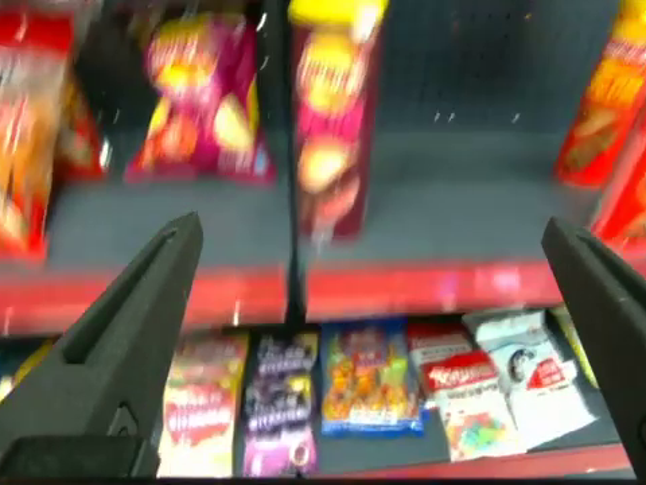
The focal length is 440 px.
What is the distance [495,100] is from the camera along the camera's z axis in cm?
67.1

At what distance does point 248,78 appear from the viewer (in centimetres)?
57.0

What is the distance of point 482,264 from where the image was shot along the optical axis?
1.444ft

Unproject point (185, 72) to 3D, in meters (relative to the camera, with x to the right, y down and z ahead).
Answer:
(-0.155, -0.192, 0.512)

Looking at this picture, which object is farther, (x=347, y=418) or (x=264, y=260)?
(x=347, y=418)

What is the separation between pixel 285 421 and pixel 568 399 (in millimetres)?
485

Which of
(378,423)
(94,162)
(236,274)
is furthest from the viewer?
(378,423)

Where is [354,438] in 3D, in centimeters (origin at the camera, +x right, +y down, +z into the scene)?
(5.0, 31.0, 70.0)

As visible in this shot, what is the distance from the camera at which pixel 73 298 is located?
0.426 metres

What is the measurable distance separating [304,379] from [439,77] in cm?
53.1

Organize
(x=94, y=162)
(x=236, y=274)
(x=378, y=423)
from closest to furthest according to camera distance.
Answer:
(x=236, y=274), (x=94, y=162), (x=378, y=423)

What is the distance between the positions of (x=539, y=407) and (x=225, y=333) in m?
0.566

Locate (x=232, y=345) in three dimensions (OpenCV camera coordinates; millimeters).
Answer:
(-165, 188, 819)

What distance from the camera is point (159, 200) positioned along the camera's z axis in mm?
502

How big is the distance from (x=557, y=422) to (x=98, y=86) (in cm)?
87.1

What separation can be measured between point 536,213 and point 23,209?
53.7cm

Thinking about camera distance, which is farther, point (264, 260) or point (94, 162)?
point (94, 162)

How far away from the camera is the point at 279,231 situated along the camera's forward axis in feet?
1.496

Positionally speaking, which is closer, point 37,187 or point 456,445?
point 37,187

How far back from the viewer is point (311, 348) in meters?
0.815

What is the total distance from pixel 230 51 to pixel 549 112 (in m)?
0.482

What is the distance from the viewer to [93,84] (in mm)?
622

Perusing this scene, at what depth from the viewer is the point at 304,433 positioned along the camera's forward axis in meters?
0.692
